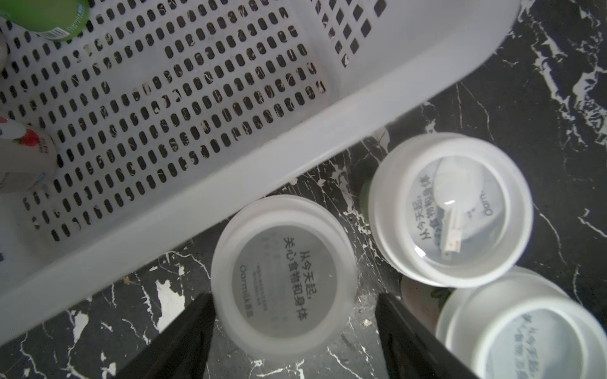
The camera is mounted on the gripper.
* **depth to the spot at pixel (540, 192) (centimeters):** 17.4
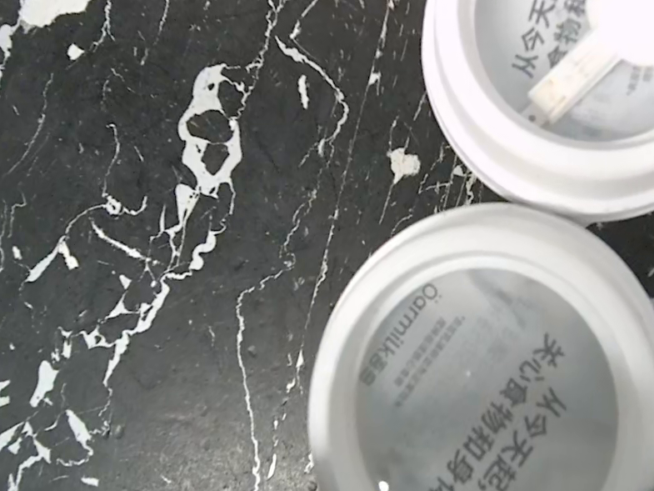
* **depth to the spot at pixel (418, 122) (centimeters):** 18.6
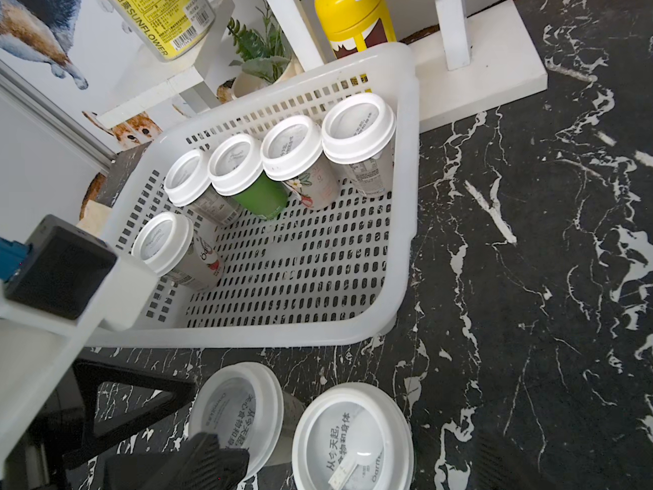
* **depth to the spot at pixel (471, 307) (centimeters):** 26.6
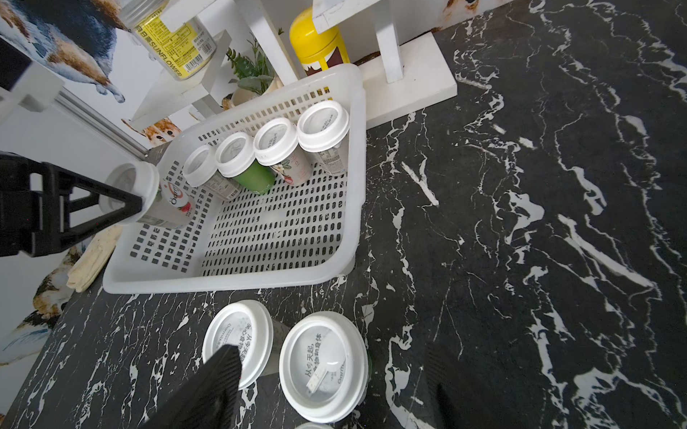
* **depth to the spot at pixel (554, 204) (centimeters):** 24.8
